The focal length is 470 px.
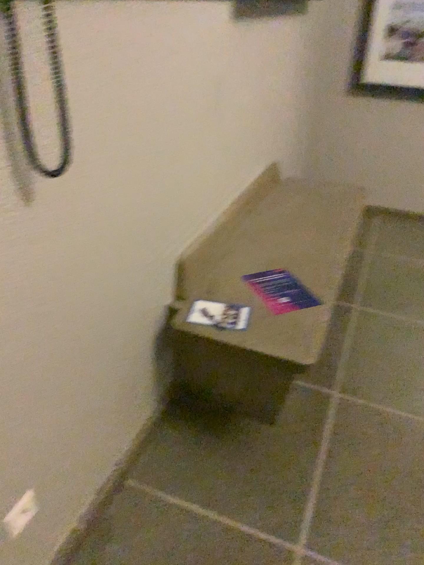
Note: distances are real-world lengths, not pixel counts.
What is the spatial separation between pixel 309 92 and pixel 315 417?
2353 mm

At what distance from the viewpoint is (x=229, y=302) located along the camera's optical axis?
1673mm

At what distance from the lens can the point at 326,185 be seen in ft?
9.03

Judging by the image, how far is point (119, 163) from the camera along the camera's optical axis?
46.2 inches

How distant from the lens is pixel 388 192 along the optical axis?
3.50m

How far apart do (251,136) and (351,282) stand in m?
1.04

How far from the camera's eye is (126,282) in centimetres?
135

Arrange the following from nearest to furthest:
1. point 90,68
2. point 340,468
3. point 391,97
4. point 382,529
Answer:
point 90,68 → point 382,529 → point 340,468 → point 391,97

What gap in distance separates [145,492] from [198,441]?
0.27 m

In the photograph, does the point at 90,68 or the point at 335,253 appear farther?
the point at 335,253

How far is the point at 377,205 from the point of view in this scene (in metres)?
3.57

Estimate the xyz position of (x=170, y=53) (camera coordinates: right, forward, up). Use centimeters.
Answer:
(-11, 129, 61)

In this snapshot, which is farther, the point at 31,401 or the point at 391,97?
the point at 391,97

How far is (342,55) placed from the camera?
320 centimetres

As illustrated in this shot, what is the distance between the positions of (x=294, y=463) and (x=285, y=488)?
11 cm

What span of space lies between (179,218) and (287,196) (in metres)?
1.17

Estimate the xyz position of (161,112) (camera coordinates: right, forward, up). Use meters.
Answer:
(-0.14, 1.32, 0.46)

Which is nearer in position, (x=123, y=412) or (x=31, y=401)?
(x=31, y=401)

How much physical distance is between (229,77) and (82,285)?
3.46 ft

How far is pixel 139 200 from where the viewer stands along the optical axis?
4.30 feet

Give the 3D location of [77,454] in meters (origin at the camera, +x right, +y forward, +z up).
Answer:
(-0.37, 1.30, -0.49)

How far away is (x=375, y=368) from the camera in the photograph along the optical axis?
2.07 meters

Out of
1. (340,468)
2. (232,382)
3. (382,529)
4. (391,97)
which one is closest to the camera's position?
(382,529)
